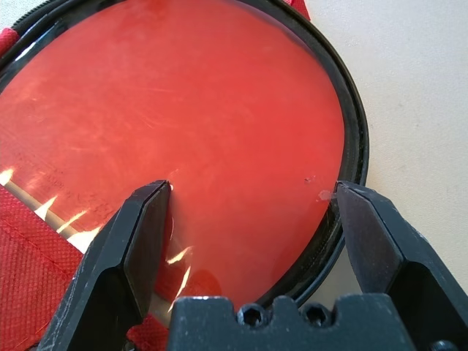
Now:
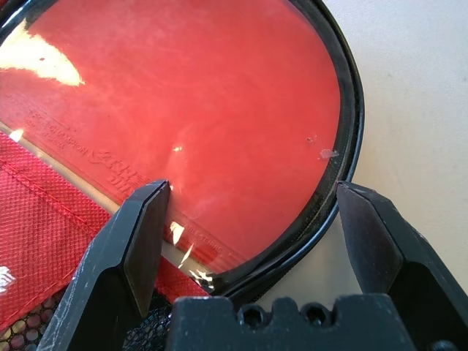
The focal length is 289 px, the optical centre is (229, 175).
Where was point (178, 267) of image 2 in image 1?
[160, 320]
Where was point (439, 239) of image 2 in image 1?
hidden
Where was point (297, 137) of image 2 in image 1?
[294, 179]
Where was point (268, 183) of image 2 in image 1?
[260, 229]
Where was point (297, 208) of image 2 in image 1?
[291, 257]
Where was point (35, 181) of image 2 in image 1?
[16, 227]
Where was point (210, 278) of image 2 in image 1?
hidden
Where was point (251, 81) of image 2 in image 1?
[248, 118]
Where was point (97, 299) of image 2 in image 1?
on the gripper
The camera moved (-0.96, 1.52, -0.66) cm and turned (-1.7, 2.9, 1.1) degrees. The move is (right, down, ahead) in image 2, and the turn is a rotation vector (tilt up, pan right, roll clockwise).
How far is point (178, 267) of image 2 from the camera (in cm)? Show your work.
In image 1: (160, 320)
Lens distortion: small
Without the rotation = (160, 320) rotated by (1.7, -2.9, -1.1) degrees = (148, 313)
Disparity in y = 313 - 267 = 46 px
Pixels from centre = 313 - 175 = 138 px
Depth = (focal length · move down - pixels from centre · move ahead) / disparity = (289 · 1.52 - 138 · (-0.66)) / 46 = (439.28 - (-91.08)) / 46 = 530.36 / 46 = 11.5 cm
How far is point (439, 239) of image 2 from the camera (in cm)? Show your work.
In image 1: hidden, so can't triangulate
Depth ≈ 14.3 cm
